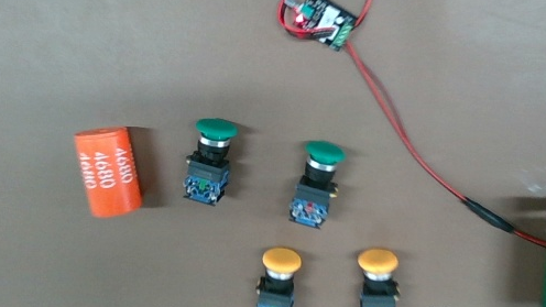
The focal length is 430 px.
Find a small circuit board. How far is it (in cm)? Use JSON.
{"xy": [318, 12], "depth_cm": 38.1}
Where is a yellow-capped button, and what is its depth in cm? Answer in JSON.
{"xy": [379, 262], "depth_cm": 42.1}
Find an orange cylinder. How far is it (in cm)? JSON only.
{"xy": [107, 166], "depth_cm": 39.8}
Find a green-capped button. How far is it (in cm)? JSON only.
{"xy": [327, 153], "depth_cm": 39.5}
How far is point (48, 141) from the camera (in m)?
0.438
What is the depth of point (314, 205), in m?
0.408
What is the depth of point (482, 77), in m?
0.395
